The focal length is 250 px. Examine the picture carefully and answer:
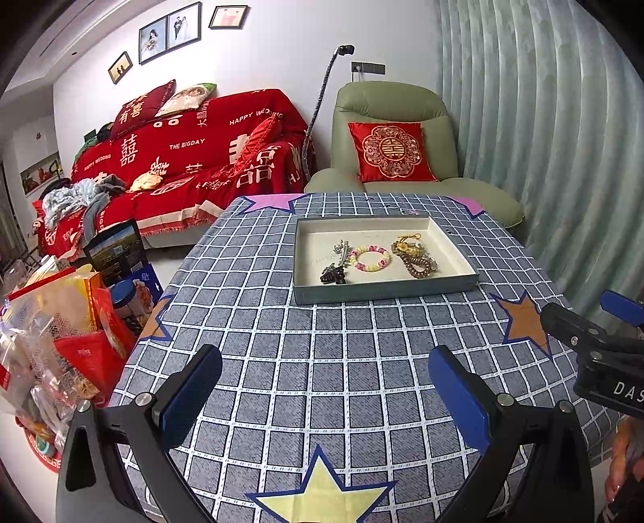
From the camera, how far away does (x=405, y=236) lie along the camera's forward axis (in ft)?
1.486

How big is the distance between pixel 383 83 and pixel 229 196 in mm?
1150

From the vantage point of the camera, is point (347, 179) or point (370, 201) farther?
point (347, 179)

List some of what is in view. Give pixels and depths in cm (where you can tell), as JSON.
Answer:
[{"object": "brown coil band", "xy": [419, 268]}, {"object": "shallow grey tray", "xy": [448, 245], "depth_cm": 43.3}, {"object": "silver clip", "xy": [340, 248], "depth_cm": 45.4}, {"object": "red-covered sofa", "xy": [189, 153], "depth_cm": 143.7}]

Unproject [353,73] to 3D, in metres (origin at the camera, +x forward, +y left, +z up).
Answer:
(1.382, -0.216, 1.501)

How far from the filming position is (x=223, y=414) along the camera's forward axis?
0.219 meters

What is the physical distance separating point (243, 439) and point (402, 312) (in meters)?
0.255

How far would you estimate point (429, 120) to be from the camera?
1.200m

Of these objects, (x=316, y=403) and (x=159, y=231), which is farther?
(x=159, y=231)

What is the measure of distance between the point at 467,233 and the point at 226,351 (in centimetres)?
55.0

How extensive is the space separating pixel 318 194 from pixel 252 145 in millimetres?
704

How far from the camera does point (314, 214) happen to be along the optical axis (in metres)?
0.576

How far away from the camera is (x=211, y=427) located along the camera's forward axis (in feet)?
0.670

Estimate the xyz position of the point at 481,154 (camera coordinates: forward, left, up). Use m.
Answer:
(1.093, -0.898, 0.693)

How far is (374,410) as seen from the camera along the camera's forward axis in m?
0.225

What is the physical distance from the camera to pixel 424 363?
0.871ft

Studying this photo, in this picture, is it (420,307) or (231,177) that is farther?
(231,177)

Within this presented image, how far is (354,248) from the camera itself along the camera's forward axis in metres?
0.453
